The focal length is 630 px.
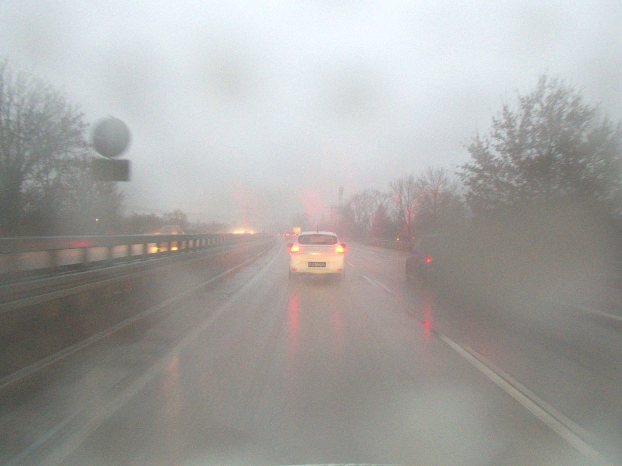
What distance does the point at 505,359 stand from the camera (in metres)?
7.61

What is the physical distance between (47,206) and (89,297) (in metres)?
46.5

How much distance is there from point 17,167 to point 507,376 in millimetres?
44288

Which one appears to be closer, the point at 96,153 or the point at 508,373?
the point at 508,373

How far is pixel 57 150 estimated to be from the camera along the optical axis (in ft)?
151

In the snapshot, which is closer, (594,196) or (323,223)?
(323,223)

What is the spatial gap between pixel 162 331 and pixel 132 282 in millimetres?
4717

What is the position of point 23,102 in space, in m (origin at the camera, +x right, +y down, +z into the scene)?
(-19.72, -8.56, 44.09)

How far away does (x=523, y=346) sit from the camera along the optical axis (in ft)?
27.1

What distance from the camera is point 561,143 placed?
3383 centimetres

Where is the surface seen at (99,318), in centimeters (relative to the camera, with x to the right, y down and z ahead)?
(-323, 125, 979)

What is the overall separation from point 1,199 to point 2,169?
2.16 metres

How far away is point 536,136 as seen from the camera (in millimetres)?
39726

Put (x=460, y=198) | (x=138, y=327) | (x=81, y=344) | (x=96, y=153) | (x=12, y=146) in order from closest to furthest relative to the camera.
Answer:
(x=81, y=344) → (x=138, y=327) → (x=96, y=153) → (x=460, y=198) → (x=12, y=146)

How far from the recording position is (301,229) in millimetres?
18240

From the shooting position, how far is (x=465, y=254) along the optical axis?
1740 centimetres

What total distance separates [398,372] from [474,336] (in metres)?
10.9

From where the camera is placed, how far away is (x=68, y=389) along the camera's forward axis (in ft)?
20.2

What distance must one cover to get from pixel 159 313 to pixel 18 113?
126ft

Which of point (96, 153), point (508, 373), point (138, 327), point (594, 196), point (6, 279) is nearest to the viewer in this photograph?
point (508, 373)

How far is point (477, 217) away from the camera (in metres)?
17.3

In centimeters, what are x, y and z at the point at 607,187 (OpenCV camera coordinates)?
(1634, -237, 3455)

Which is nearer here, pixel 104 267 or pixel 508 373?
pixel 508 373
